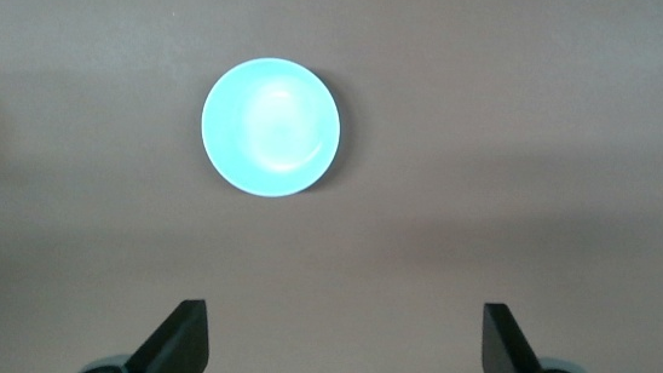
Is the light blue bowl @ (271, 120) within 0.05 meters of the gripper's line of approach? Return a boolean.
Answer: False
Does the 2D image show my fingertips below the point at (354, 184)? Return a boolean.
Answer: True
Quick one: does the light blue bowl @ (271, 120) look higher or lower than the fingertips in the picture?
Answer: Higher
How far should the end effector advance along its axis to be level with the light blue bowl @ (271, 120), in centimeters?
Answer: 28.7
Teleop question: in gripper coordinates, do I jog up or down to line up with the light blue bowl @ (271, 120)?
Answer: up
